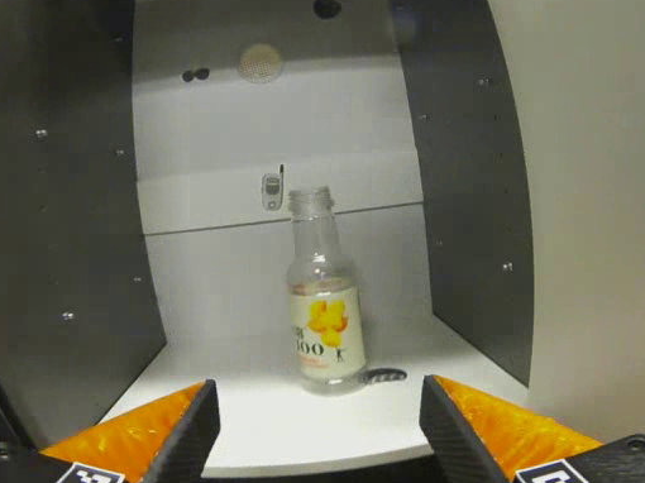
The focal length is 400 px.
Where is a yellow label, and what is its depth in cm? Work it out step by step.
Location: (328, 338)
Edges: (294, 339), (361, 331)
Apparent size = √((361 − 294)² + (339 − 331)²) = 67 px
Real size ≈ 5.6 cm
Depth = focal length × real size ÷ apparent size = 400 × 5.6 ÷ 67 = 33.4 cm
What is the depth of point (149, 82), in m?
0.45
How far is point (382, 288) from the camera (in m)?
0.49
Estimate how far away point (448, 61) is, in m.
0.33
